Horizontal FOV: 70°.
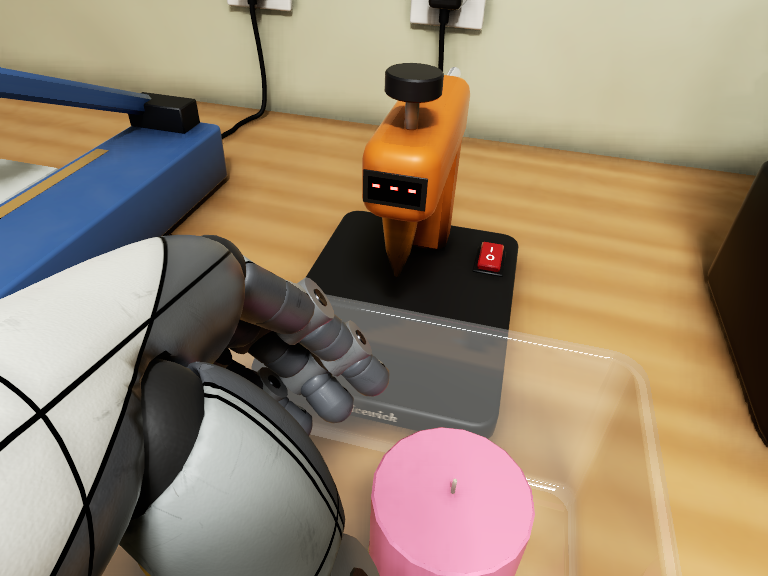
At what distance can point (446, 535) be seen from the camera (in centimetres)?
18.7

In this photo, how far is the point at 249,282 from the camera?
0.475ft

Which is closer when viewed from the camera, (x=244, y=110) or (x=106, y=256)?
(x=106, y=256)

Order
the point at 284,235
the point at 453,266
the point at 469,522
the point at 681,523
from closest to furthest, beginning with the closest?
the point at 469,522
the point at 681,523
the point at 453,266
the point at 284,235

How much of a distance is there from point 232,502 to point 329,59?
0.686 m

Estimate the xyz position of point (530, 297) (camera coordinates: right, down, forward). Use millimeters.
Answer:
(119, 8, 443)

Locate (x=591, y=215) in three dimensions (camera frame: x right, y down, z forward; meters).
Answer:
(0.210, -0.073, 0.551)

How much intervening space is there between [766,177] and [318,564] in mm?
436

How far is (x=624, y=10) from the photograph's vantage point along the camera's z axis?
1.887ft

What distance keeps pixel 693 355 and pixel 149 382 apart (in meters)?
0.410

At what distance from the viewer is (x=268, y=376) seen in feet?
0.690

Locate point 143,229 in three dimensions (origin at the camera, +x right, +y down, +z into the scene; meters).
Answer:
(-0.202, -0.049, 0.456)

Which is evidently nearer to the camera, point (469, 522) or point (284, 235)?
point (469, 522)

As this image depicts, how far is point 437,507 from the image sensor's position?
0.640 ft

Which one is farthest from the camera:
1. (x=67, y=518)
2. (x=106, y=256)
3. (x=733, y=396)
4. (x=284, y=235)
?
(x=284, y=235)

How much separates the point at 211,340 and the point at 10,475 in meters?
0.051

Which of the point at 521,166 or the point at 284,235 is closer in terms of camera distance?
the point at 284,235

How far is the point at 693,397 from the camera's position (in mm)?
364

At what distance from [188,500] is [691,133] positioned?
0.704 meters

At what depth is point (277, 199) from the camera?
1.820 ft

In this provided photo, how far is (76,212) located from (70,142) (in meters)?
0.298

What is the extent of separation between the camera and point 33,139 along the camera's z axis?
2.124 feet

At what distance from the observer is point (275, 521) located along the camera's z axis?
8.4cm
